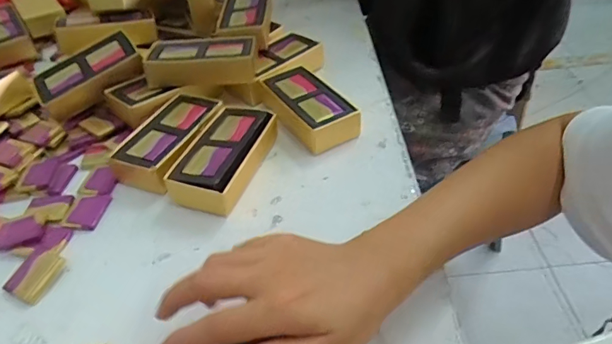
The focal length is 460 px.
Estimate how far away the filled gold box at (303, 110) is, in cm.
48.4
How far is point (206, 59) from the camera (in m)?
0.493
